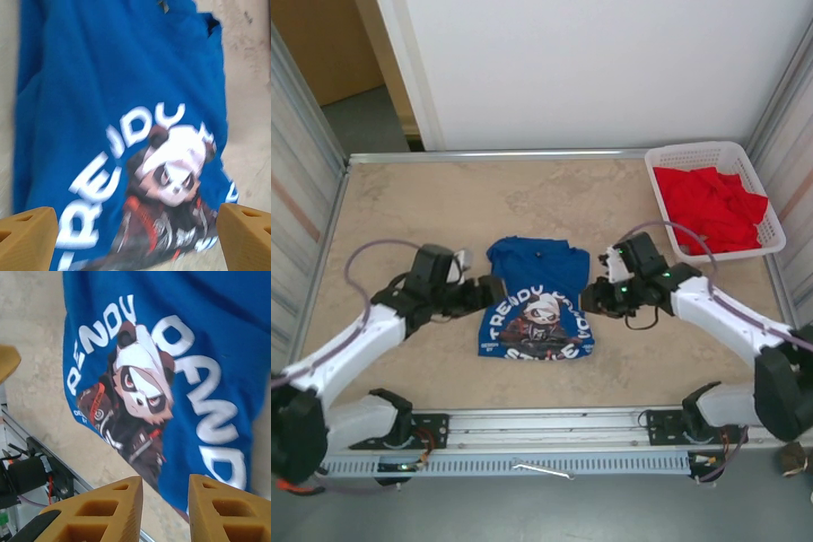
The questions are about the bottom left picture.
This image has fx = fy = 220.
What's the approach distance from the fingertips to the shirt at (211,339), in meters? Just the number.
0.066
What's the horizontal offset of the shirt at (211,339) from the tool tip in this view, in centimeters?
right: 2.6
